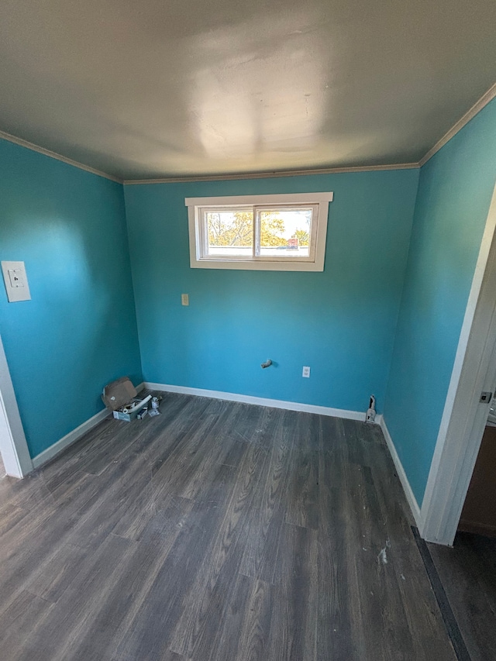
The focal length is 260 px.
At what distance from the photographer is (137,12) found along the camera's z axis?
0.74 metres

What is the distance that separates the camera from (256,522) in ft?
5.10

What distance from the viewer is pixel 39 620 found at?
111cm

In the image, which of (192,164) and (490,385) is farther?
(192,164)

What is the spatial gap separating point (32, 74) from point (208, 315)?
1.92 meters

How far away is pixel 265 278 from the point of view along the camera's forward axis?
8.02ft

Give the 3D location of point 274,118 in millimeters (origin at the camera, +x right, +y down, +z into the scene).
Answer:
(137, -1092, 1328)

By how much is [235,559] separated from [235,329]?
178 centimetres

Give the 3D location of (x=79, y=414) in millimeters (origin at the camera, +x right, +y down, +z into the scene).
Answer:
(-1483, 737, 2273)

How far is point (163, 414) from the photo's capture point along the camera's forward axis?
2652mm

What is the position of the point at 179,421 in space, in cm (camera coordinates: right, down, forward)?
(-67, 89, 253)

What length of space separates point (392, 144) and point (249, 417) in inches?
95.7

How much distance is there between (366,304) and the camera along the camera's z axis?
2287 millimetres

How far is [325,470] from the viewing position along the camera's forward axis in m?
1.96

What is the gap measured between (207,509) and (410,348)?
1.77 metres

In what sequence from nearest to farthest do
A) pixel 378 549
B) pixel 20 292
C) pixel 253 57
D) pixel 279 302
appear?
pixel 253 57 → pixel 378 549 → pixel 20 292 → pixel 279 302

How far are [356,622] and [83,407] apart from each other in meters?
2.35

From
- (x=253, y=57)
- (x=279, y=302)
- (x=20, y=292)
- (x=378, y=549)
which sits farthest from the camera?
(x=279, y=302)

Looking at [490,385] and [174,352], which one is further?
[174,352]

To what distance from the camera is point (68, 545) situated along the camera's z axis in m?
1.41

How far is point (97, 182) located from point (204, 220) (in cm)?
95

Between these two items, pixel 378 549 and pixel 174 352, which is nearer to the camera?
pixel 378 549

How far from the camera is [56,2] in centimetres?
72
